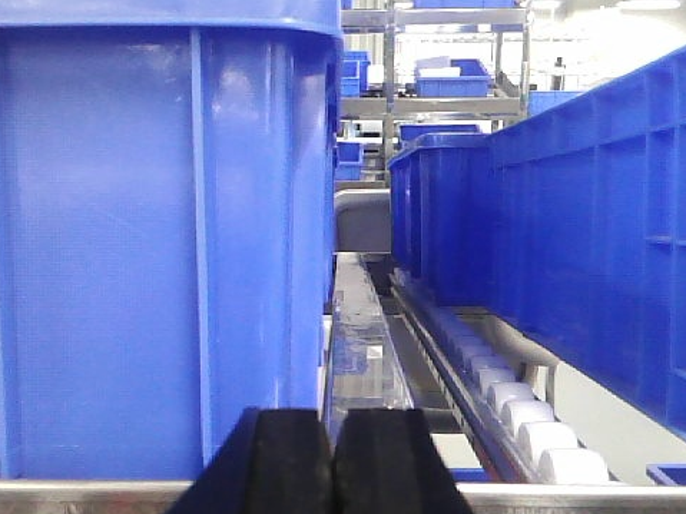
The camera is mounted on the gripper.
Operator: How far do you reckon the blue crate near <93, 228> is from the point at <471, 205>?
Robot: About 54.4 centimetres.
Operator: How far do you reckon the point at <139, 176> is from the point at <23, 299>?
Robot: About 5.9 centimetres.
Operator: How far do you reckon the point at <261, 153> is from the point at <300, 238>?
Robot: About 3.9 centimetres.
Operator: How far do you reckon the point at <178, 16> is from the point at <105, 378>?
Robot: About 12.5 centimetres.
